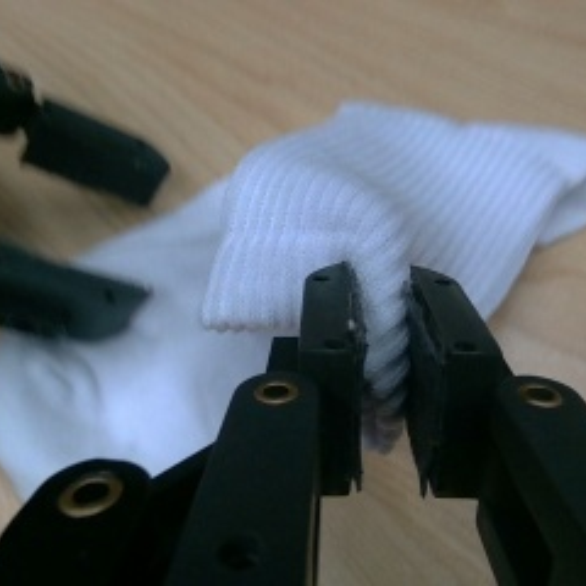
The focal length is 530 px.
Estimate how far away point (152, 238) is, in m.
0.168
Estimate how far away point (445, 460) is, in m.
0.076
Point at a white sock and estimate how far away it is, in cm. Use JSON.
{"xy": [367, 198], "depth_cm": 10.6}
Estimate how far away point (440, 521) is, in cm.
12.0
